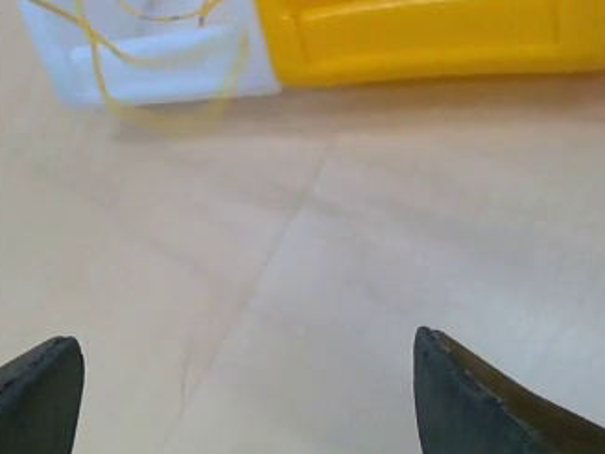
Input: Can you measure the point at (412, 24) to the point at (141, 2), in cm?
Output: 17.6 cm.
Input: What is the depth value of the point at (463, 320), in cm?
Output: 25.1 cm.
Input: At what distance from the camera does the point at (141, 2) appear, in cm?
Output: 37.1 cm.
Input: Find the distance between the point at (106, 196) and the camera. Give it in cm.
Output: 35.3 cm.
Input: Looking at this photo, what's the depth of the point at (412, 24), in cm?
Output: 25.0 cm.
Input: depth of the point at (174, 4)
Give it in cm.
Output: 36.8 cm.
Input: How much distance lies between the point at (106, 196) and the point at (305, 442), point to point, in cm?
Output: 16.2 cm.
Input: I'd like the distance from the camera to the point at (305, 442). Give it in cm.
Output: 26.2 cm.
